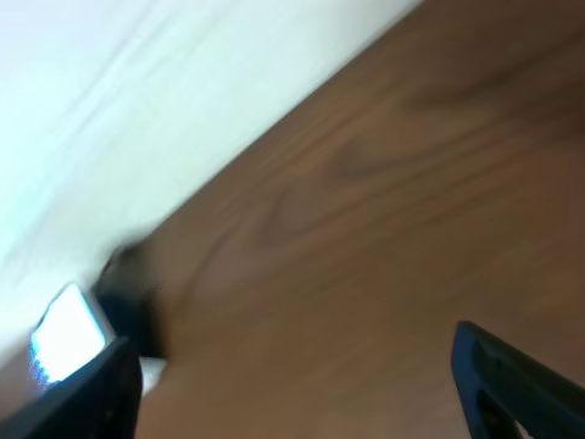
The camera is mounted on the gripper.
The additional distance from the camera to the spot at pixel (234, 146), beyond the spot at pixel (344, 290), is 8 cm.
